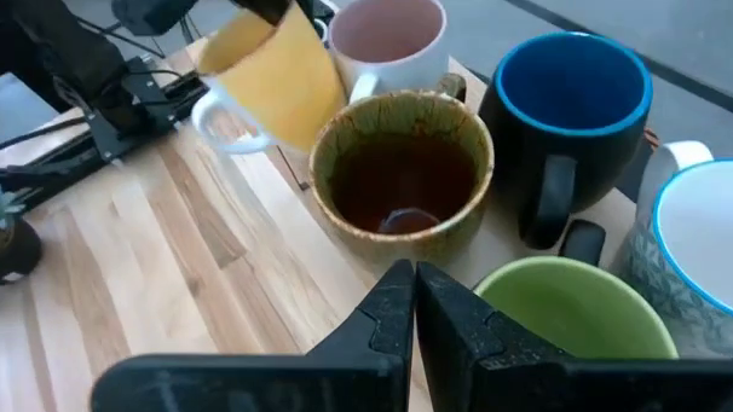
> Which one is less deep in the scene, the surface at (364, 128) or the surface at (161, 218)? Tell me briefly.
The surface at (364, 128) is closer to the camera.
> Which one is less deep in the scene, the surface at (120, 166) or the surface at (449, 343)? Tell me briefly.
The surface at (449, 343) is closer to the camera.
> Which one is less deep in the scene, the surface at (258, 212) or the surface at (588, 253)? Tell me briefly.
The surface at (588, 253) is closer to the camera.
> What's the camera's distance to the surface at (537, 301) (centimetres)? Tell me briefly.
About 20.4 cm from the camera.
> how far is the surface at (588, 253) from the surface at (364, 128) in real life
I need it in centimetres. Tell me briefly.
It comes to 14.2 cm.
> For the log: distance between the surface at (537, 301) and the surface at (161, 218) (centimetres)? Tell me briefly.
Approximately 53.0 cm.
